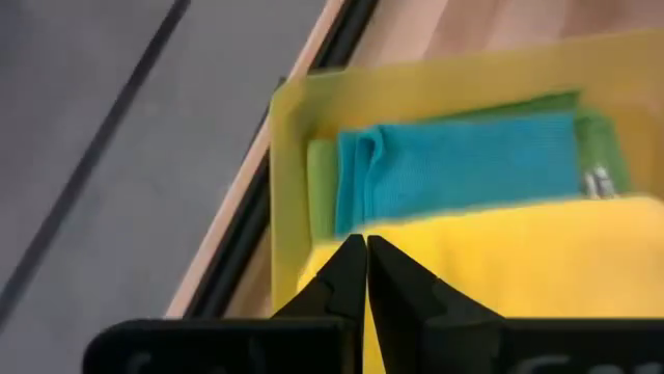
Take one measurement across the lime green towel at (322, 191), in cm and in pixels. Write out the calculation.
Physical span ~ 1.9 cm
Edge pixels: (307, 191), (336, 191)
Span in pixels = 336 - 307 = 29 px
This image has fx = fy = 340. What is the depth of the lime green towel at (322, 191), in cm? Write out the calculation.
Depth = focal length * physical span / span in pixels = 340 * 1.9 / 29 = 22.3 cm
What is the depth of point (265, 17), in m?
1.31
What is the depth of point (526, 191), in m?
0.19
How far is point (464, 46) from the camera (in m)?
0.25
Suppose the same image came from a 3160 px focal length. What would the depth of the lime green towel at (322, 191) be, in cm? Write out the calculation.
Depth = focal length * physical span / span in pixels = 3160 * 1.9 / 29 = 207.0 cm
